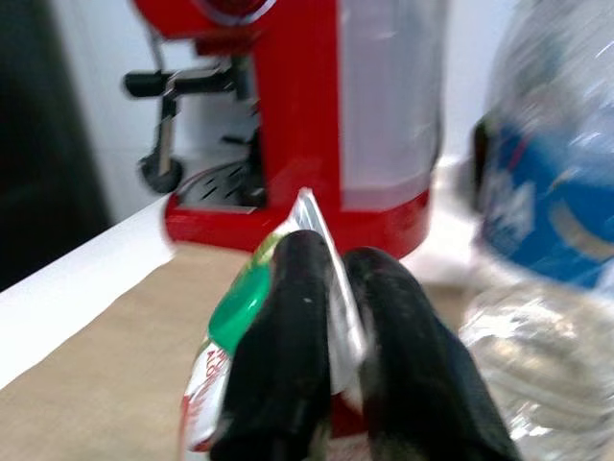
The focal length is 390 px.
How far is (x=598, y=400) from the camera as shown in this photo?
113mm

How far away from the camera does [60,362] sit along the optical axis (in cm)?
23.7

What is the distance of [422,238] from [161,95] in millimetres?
262

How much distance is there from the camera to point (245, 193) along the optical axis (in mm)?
349

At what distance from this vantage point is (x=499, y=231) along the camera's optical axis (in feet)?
0.377

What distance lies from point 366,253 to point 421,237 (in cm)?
26.8

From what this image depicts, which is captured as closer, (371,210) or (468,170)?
(371,210)

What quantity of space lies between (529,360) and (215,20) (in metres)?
0.278

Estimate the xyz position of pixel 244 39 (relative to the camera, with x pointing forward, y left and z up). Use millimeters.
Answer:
(279, 43, 138)

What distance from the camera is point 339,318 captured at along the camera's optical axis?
0.073 meters

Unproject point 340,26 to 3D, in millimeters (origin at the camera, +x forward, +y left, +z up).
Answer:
(252, -25, 133)

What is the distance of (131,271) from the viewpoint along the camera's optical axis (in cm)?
33.8

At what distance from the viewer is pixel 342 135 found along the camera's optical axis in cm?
28.2

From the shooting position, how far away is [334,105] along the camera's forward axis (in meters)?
0.275

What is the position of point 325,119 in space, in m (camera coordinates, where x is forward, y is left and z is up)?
(0.280, -0.017, 0.079)

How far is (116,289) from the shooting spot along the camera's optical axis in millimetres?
312

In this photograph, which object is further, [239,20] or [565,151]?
[239,20]

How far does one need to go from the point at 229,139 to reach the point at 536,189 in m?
0.428

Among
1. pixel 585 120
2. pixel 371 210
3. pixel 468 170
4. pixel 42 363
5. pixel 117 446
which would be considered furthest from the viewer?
pixel 468 170

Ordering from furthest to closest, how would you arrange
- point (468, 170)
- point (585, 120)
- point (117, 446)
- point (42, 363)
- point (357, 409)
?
point (468, 170), point (42, 363), point (117, 446), point (585, 120), point (357, 409)

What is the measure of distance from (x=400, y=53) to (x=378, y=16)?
2.8 centimetres

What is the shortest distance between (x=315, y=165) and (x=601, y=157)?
0.220m
